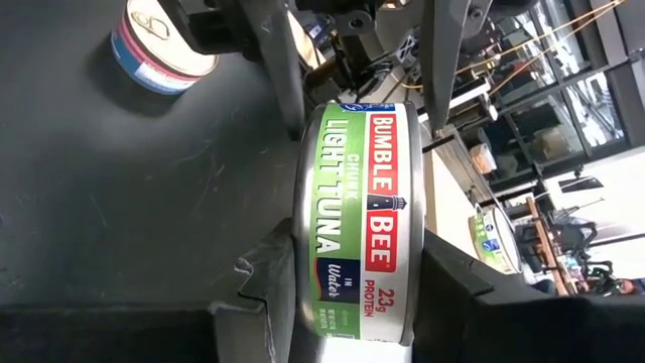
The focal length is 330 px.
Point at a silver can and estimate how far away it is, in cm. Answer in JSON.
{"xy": [359, 200], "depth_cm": 8.2}
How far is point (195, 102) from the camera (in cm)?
33.8
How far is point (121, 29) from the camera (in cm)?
26.8
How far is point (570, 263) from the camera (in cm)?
305.7
